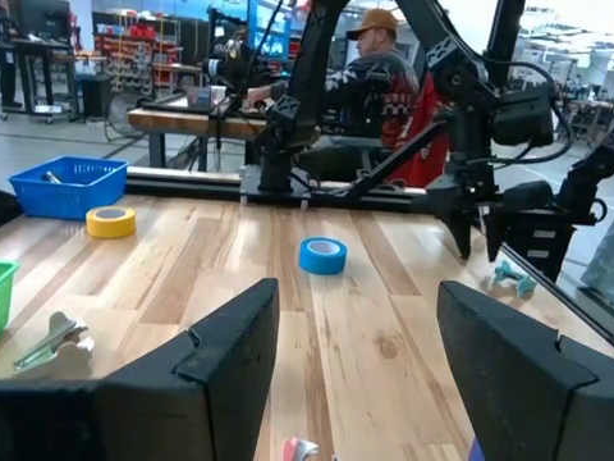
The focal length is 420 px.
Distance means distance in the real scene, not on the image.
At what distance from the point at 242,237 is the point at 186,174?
0.275 m

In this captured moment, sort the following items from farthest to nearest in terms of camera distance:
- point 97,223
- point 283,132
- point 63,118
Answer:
point 63,118 → point 283,132 → point 97,223

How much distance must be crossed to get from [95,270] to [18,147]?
3521 mm

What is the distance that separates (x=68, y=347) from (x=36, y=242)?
0.280 m

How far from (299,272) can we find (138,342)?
215 mm

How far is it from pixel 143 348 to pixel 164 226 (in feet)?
0.953

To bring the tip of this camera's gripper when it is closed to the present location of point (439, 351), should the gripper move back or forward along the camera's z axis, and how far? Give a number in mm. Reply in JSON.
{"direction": "forward", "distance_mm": 295}

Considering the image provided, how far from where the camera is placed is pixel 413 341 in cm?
41.7

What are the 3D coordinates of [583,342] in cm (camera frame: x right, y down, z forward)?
(30.1, 12.2, 43.3)

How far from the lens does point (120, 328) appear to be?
15.59 inches

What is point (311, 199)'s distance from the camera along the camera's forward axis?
2.544 feet

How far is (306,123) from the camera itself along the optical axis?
0.711 metres

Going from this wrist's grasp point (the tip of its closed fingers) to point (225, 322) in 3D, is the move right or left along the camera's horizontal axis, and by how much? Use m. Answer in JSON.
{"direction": "left", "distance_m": 0.030}

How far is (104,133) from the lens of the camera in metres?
3.815

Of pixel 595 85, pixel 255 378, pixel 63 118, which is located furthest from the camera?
pixel 63 118

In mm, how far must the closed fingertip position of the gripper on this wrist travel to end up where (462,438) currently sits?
263

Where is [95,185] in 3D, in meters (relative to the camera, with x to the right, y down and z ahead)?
(-0.318, -0.068, 0.635)

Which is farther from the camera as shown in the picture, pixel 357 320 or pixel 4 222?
pixel 4 222

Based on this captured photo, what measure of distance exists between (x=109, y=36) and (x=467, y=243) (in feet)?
13.090

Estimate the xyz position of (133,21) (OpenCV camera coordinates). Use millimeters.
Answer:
(-1449, -1752, 3518)

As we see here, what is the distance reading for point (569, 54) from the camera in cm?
330.5

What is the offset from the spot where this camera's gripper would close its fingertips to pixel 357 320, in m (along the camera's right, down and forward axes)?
(0.039, 0.076, 0.332)

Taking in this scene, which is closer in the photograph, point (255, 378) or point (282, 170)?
point (255, 378)

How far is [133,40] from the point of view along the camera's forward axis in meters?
3.575

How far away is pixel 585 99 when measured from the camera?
328.1 centimetres

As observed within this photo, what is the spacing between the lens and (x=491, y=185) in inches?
21.42

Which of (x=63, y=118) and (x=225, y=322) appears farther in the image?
(x=63, y=118)
